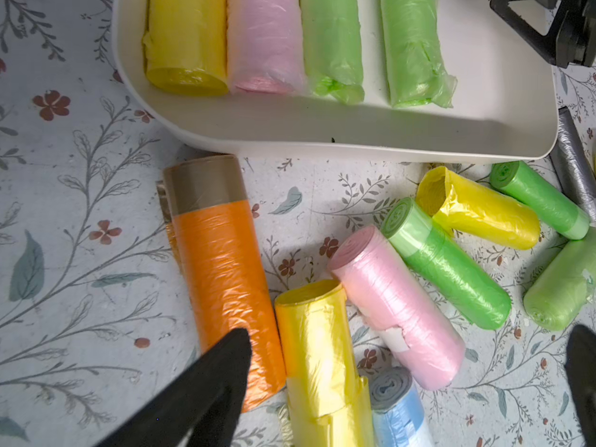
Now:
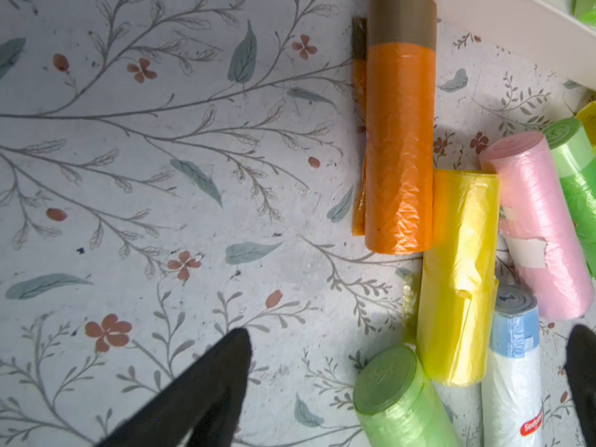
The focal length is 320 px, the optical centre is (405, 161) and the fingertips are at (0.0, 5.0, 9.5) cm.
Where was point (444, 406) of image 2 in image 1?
out of view
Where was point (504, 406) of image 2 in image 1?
out of view
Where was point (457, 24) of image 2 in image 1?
[273, 155]
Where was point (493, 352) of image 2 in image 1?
out of view
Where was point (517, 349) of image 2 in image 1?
[400, 439]
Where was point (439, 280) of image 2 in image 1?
[302, 412]
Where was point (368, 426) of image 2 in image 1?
out of view
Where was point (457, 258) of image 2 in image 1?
[310, 387]
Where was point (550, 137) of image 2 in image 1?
[388, 226]
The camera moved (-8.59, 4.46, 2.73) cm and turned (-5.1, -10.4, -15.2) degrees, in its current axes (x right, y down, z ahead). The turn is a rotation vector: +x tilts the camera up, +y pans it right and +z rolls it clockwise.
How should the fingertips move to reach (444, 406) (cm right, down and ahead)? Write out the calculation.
Same point in image 1: out of view, so can't triangulate
Estimated depth ≈ 25.4 cm
Right of the camera ≈ 3.1 cm
Down from the camera ≈ 18.3 cm
From the fingertips = (right, down, depth) - fingertips = (3.1, 18.3, 25.4) - (0.0, 5.0, 9.5) = (3.1, 13.3, 15.9) cm
If I closed now, would that point be between the fingertips? no
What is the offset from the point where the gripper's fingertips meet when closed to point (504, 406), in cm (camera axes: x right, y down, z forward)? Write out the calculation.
Same point in image 1: out of view, so can't triangulate
Estimated depth ≈ 23.3 cm
Right of the camera ≈ 7.2 cm
Down from the camera ≈ 16.7 cm
From the fingertips = (right, down, depth) - fingertips = (7.2, 16.7, 23.3) - (0.0, 5.0, 9.5) = (7.2, 11.7, 13.8) cm
If I closed now, would that point be between the fingertips? no
